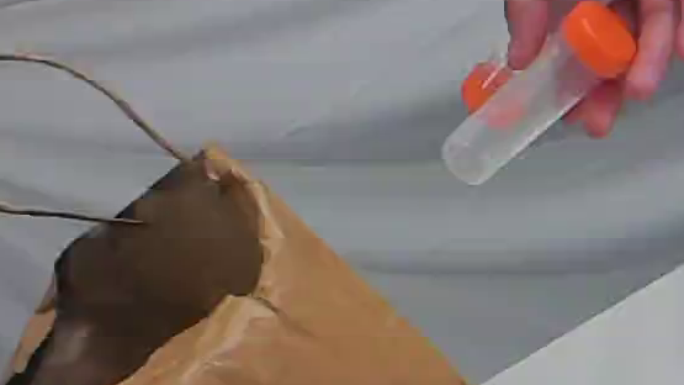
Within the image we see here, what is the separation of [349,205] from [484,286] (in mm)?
180

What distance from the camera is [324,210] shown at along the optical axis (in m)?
1.291

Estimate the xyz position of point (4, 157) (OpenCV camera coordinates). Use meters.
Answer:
(-0.417, -0.043, 1.472)

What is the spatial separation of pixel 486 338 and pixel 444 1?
1.314ft

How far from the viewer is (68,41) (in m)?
1.378

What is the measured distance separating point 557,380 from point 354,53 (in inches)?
22.81

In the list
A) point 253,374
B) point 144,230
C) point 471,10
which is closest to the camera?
point 253,374

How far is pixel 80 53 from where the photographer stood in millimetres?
1371

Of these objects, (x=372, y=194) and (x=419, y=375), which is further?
(x=372, y=194)

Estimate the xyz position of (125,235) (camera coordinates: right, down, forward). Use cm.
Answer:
(-9.8, 2.0, 52.8)

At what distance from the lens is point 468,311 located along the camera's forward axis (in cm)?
128.7

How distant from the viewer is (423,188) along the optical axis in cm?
123.5

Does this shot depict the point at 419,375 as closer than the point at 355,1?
Yes

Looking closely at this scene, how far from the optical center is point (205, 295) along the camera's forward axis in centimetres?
52.3

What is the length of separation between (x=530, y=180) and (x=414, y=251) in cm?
16.6

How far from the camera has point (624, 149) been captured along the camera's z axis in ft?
3.778

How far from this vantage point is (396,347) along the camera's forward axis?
1.406ft

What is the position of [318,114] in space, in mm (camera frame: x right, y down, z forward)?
(-25, -86, 1246)

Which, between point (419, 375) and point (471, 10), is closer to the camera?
point (419, 375)

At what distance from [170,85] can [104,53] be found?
97 millimetres

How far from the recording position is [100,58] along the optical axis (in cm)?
135.7

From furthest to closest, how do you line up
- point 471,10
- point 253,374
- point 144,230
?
point 471,10, point 144,230, point 253,374

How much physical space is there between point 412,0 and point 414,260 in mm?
301
